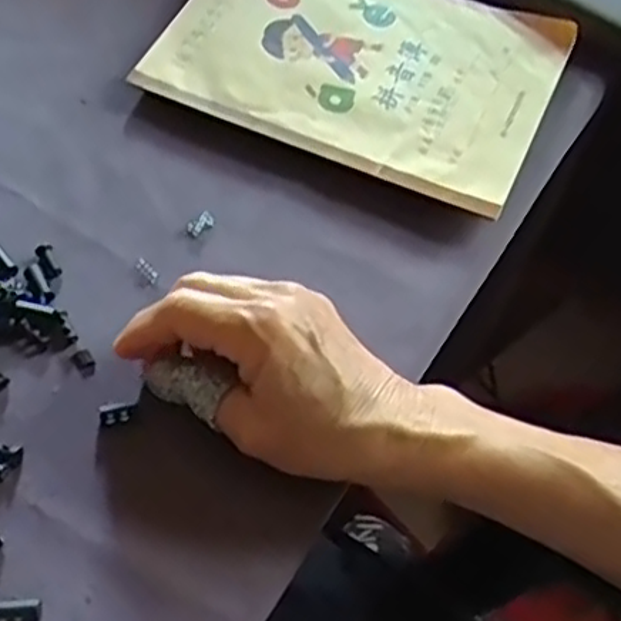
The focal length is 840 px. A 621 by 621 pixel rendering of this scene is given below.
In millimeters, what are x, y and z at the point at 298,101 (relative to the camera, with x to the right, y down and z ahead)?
(-7, -111, 454)

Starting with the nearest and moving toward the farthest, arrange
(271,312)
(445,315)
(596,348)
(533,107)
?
(271,312) → (445,315) → (533,107) → (596,348)

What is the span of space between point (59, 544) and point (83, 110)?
240 millimetres

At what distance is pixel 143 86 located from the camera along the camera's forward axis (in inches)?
17.93

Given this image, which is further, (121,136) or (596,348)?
(596,348)

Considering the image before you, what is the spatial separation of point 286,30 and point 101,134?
0.122m

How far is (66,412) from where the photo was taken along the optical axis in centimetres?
36.3

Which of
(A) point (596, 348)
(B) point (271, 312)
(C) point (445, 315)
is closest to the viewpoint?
(B) point (271, 312)

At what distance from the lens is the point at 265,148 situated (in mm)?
443

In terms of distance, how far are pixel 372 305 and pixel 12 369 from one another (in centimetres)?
17.3

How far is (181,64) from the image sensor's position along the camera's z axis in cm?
46.7

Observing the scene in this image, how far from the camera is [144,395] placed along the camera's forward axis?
1.215 feet

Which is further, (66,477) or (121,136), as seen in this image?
(121,136)

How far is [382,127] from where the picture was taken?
1.471 ft

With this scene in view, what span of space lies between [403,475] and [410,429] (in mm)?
18

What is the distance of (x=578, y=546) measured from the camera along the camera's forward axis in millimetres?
337

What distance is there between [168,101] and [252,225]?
0.088 meters

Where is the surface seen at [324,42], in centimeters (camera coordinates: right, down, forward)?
(0.7, -15.0, 47.7)

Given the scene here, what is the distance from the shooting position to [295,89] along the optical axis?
0.459 meters

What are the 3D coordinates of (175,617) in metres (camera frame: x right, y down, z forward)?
(-0.053, 0.120, 0.326)

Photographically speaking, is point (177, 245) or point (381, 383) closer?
point (381, 383)

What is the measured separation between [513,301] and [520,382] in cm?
9.3

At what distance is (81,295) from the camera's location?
0.393 metres
